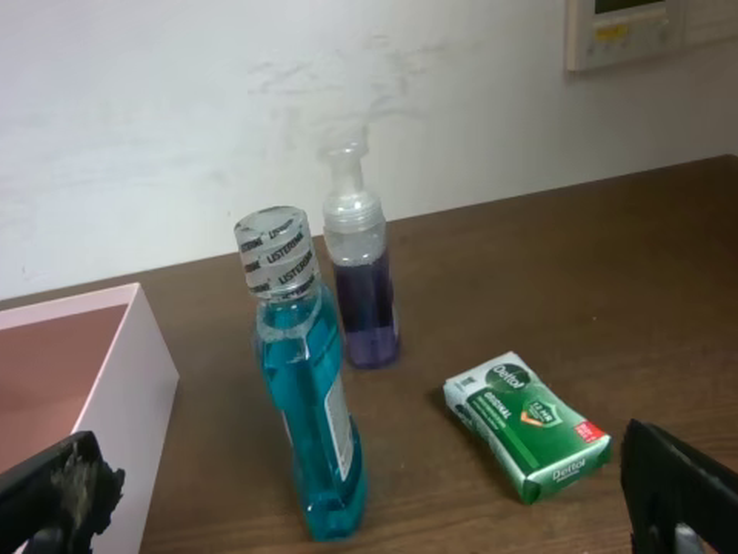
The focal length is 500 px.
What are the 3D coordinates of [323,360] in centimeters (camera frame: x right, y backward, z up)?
(-2.0, -21.7, -3.7)

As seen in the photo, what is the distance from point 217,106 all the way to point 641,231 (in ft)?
1.536

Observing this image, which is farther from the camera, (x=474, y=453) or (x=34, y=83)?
(x=34, y=83)

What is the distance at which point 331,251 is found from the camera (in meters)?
0.353

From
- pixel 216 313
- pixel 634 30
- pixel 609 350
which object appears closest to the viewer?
pixel 609 350

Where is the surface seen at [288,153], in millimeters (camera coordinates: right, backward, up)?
(-94, -575, 144)

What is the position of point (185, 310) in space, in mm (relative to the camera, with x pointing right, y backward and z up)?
(-193, -514, -35)

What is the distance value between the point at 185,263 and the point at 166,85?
0.694 feet

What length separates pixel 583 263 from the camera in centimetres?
48.4

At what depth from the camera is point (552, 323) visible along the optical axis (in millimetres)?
409

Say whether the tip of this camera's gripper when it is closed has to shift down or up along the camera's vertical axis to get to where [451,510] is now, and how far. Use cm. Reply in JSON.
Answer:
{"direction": "down", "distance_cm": 9.3}

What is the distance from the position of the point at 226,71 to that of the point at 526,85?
0.333m

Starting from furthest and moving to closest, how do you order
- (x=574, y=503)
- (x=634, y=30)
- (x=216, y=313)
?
(x=634, y=30), (x=216, y=313), (x=574, y=503)

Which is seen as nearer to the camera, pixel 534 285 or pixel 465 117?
pixel 534 285

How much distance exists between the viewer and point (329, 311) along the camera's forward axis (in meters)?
0.229

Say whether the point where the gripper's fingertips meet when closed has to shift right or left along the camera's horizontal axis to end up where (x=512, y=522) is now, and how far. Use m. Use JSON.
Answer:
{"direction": "right", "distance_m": 0.081}

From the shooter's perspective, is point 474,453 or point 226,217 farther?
point 226,217

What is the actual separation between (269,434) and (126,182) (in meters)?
0.380

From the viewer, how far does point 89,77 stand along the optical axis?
0.510 meters

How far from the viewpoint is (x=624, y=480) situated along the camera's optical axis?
3.69 inches

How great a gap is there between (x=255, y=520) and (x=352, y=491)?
0.221ft

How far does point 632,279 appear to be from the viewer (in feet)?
1.475

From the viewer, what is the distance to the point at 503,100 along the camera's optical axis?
22.67 inches

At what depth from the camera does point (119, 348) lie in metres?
0.302

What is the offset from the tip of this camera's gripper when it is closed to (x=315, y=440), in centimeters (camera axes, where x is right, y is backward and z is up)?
(-2.0, -13.9, -4.3)

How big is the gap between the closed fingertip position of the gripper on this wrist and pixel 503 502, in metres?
0.218

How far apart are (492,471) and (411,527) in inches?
2.32
